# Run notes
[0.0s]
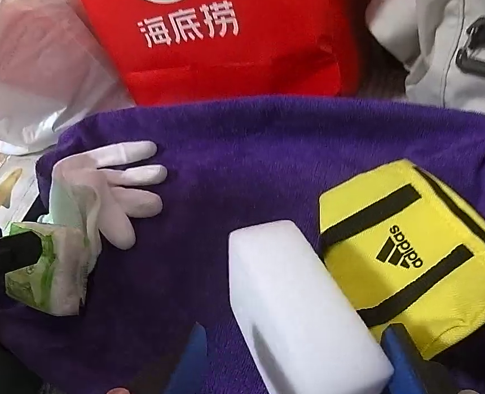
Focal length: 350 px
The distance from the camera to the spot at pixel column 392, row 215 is 0.16m.
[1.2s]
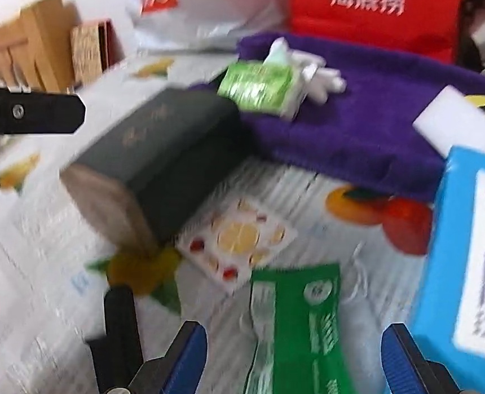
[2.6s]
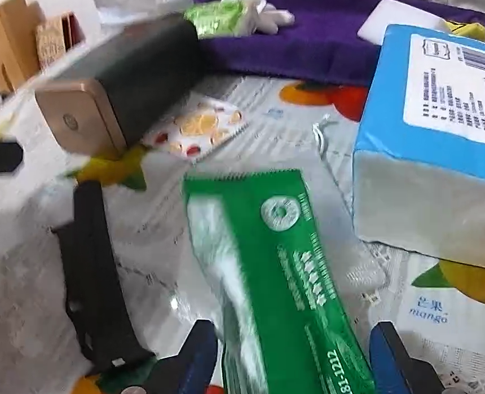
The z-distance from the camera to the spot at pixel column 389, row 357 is 0.08m.
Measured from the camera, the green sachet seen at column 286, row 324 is 0.11m away.
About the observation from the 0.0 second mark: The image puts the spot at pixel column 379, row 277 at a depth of 0.14m.
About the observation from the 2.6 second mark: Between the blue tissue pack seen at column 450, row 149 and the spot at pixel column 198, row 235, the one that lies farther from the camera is the spot at pixel column 198, row 235.
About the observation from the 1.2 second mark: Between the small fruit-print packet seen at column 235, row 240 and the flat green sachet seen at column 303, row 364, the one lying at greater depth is the small fruit-print packet.
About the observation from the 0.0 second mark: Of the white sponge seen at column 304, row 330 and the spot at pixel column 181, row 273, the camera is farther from the spot at pixel column 181, row 273.
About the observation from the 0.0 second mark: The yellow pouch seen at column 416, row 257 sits 0.14m from the camera.
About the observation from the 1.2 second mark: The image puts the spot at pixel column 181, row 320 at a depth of 0.20m.
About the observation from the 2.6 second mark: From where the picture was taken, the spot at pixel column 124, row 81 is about 0.22m away.
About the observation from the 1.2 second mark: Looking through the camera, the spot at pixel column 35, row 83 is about 1.02m away.
